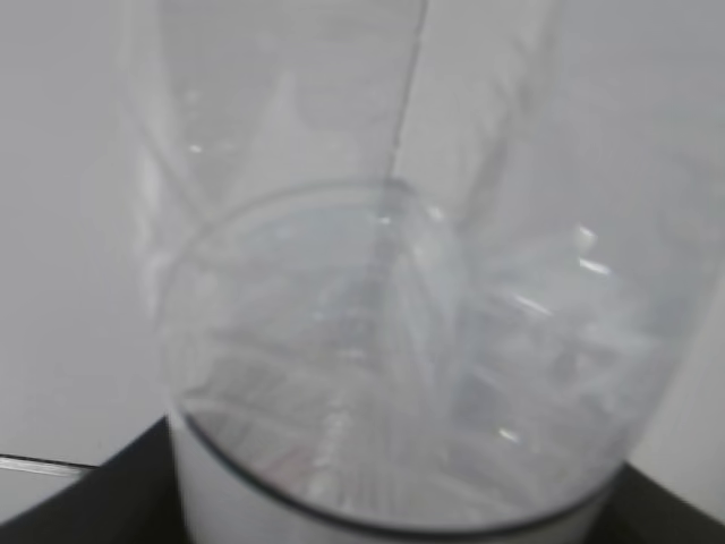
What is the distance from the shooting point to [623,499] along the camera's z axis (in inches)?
2.98

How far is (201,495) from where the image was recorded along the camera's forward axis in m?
0.076

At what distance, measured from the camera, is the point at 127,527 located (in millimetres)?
66

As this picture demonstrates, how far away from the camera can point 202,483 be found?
0.078 meters

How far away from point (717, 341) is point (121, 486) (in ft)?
0.836

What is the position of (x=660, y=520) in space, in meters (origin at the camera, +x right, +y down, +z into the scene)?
(0.037, 0.034, 0.071)

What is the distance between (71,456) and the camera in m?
0.292

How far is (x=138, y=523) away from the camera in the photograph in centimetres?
6.8

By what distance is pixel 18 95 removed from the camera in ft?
0.958

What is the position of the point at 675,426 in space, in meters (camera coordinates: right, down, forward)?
(0.146, 0.081, 0.262)

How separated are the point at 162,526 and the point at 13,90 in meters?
0.298

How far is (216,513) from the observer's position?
0.272 feet

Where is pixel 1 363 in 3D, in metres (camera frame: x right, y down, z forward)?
(-0.187, 0.057, 0.291)

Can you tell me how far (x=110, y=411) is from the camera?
29.3cm
